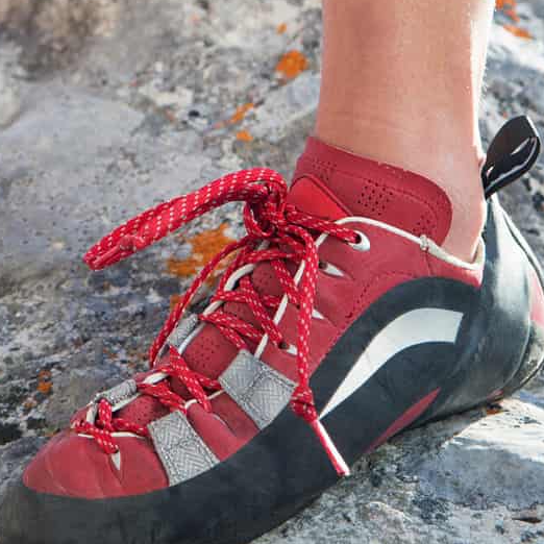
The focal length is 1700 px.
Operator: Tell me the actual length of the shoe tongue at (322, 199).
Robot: 5.6 inches
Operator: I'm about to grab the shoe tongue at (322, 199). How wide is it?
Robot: 2.3 inches
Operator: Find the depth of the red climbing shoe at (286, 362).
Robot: 24.6 inches
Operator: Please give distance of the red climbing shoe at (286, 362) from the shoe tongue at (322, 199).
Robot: 2.6 inches
